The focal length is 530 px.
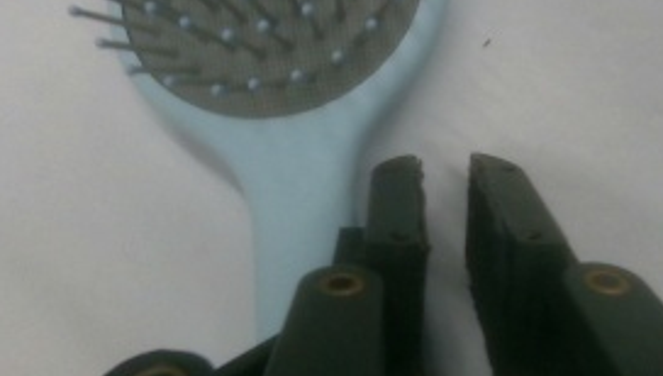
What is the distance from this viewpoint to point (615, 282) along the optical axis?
65 millimetres

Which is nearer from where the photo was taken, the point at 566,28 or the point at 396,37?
the point at 396,37

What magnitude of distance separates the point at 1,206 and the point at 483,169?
4.63 inches

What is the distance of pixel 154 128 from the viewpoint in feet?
0.435

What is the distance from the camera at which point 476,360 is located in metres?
0.114

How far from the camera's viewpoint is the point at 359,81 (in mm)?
93

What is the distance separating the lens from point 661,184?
10.7 cm

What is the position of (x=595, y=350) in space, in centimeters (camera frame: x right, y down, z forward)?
(2.9, 1.8, 5.6)

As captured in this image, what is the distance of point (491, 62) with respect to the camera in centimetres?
11.6

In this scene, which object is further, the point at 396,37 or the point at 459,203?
the point at 459,203

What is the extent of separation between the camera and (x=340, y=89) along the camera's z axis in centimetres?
9.4

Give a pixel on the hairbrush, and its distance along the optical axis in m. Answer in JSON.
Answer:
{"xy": [281, 28], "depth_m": 0.092}

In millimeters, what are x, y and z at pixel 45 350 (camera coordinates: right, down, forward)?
(-66, 38, 134)

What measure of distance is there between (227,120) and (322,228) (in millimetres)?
26

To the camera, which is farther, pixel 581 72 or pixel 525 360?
pixel 581 72

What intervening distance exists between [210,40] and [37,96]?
0.221 ft

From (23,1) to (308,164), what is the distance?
0.098 metres

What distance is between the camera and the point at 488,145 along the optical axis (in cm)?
11.5
